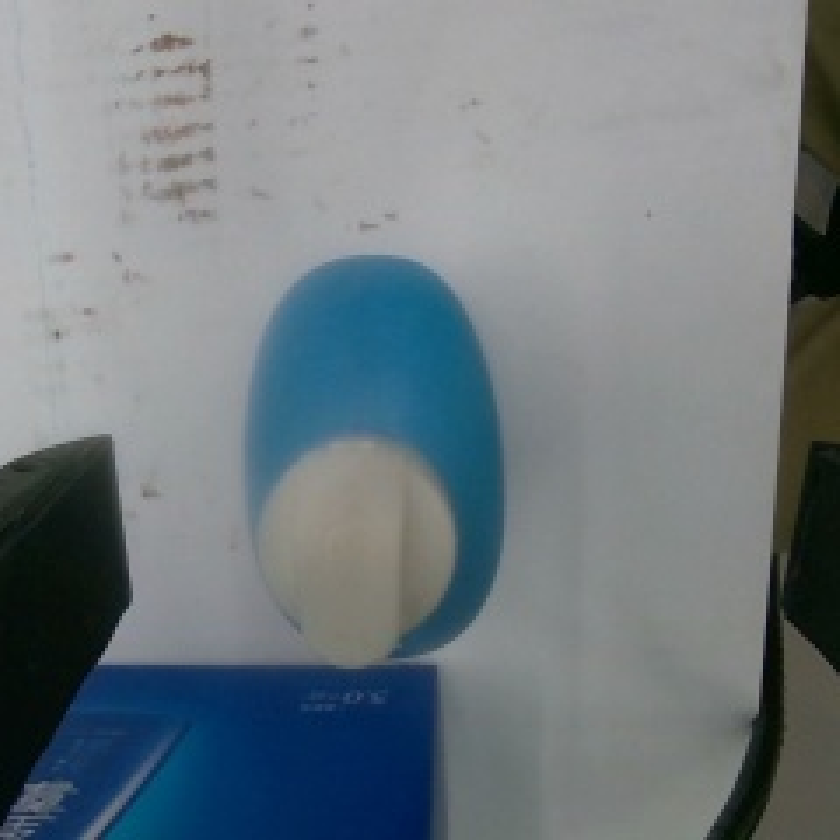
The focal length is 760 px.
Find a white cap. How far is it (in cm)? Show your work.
Location: (358, 519)
Edge pixels: (287, 472), (428, 613)
Size in pixels = sqrt((428 - 287)**2 + (613 - 472)**2) = 199 px
Real size ~ 3.3 cm
Depth = focal length * real size / size in pixels = 760 * 3.3 / 199 = 12.6 cm
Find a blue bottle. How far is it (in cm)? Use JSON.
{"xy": [369, 435], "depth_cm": 13.4}
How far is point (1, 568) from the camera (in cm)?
7.0
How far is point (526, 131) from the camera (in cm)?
28.8
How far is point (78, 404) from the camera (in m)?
0.32
